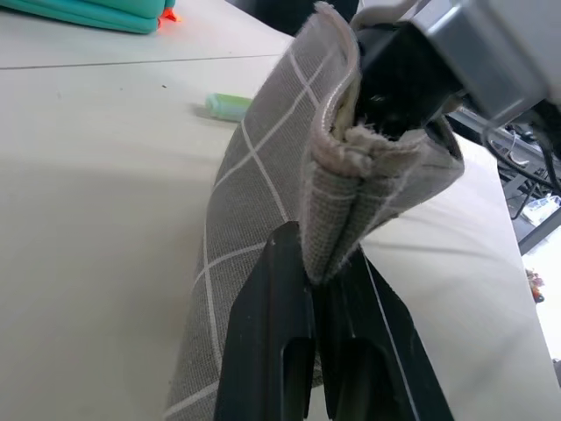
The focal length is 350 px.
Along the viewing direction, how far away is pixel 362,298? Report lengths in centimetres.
Roughly 6.2 centimetres.

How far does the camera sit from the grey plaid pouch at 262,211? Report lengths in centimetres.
The camera is 11.4 centimetres from the grey plaid pouch at 262,211.

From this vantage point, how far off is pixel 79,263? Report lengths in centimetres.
14.3 centimetres or so.

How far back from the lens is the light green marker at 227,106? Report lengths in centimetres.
29.0 centimetres from the camera.

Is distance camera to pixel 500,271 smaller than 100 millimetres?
No.

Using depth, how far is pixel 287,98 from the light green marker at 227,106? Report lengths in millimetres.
Roughly 176 millimetres in a straight line.

